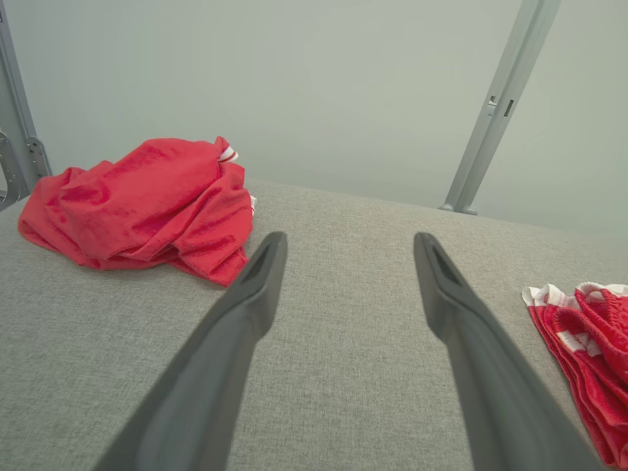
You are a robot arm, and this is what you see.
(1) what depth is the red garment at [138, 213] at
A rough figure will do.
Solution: about 0.23 m
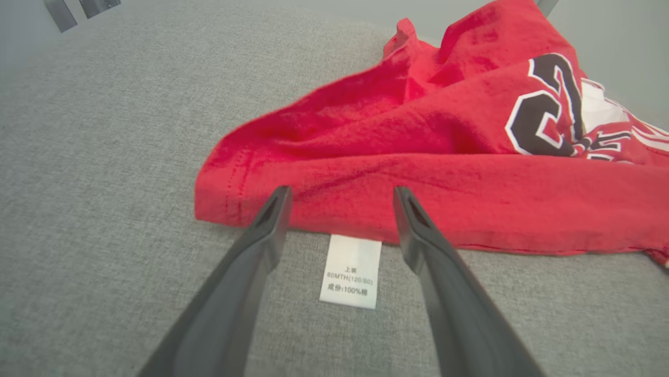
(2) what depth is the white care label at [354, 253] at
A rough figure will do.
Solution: about 0.13 m
